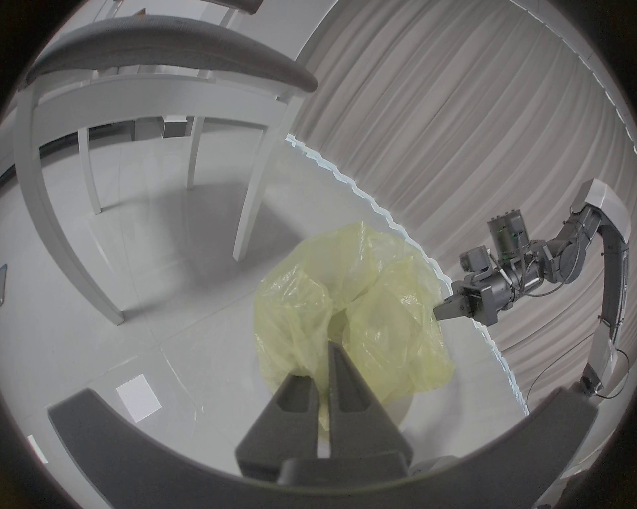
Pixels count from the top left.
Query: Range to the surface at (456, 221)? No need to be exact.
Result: approx. 1.03 m
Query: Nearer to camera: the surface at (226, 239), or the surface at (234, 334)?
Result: the surface at (234, 334)
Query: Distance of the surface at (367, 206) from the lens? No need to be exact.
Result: approx. 1.29 m
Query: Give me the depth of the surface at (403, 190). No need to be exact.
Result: approx. 1.20 m
